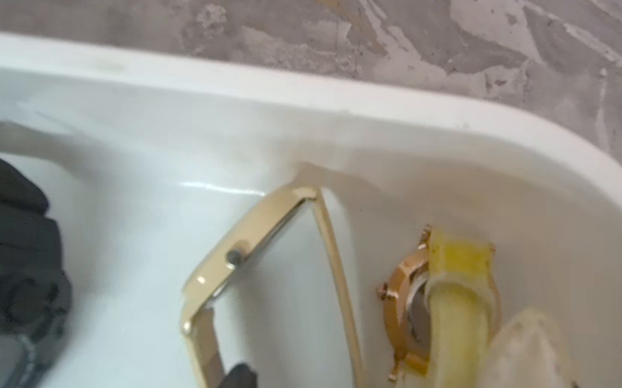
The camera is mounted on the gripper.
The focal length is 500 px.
Query: Estimate depth: the spot at pixel <1, 339>. I need it in m.
Result: Approximately 0.130 meters.
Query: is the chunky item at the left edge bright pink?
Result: no, the chunky item at the left edge is black.
Query: What is the distance between the camera and the slim gold-cased watch at <254, 230> in m?
Result: Approximately 0.131 meters.
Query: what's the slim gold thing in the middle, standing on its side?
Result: a watch
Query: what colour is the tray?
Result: white
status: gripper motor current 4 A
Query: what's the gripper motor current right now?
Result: the gripper motor current is 4 A.
Query: Quick one: depth of the spot at pixel <46, 6> in m?
Result: Approximately 0.170 meters.
Query: Next: the spot at pixel <268, 212> or the spot at pixel <262, 7>, which is closer to the camera?
Result: The spot at pixel <268, 212>.
